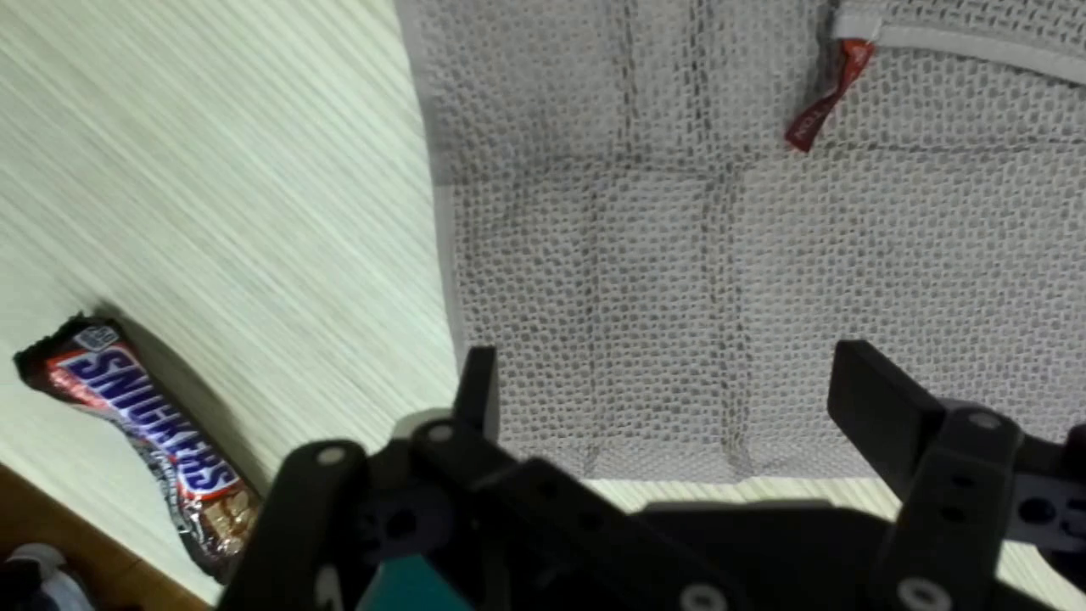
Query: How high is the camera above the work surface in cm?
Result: 23.3 cm
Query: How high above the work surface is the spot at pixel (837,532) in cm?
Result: 16.5 cm
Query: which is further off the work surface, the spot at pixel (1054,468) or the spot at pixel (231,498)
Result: the spot at pixel (1054,468)
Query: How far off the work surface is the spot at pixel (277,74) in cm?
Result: 0.0 cm
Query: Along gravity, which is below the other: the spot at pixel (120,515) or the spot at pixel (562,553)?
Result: the spot at pixel (120,515)
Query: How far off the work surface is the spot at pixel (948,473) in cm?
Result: 15.9 cm
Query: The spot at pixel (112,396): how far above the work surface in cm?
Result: 2.7 cm
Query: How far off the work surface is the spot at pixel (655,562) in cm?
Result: 17.6 cm
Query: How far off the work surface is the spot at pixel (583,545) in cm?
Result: 17.2 cm
